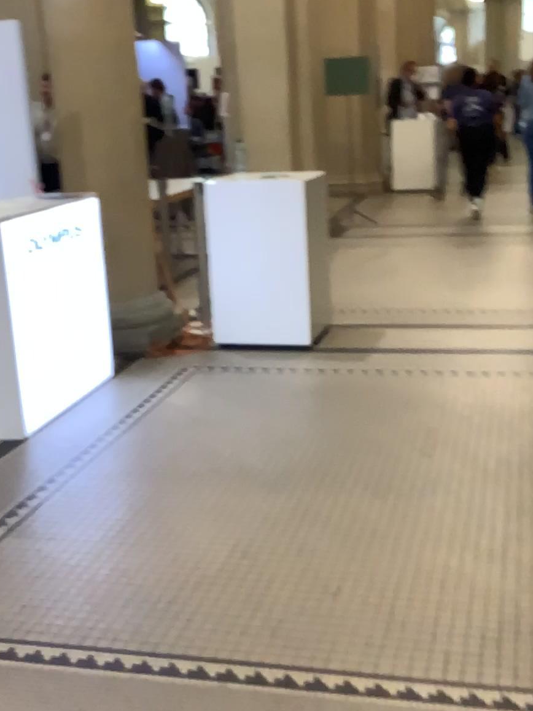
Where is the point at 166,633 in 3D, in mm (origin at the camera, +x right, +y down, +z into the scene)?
(-286, 790, 2880)

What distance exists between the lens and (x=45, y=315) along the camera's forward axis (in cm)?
477

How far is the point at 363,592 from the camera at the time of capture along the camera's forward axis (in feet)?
10.00

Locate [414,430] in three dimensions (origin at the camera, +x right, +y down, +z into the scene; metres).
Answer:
(0.65, 0.33, 4.39)

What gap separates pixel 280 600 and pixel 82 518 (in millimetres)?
1001

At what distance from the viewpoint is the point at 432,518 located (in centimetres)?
353

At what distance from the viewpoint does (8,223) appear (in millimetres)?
4442

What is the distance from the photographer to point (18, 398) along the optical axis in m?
4.54

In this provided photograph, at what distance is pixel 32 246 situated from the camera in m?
4.63

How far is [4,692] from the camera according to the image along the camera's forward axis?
2.65m

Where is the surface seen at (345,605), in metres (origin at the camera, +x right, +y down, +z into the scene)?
(0.23, 0.74, 2.97)

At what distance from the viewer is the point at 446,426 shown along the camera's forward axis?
4.42 meters

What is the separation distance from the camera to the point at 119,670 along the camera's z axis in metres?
2.71
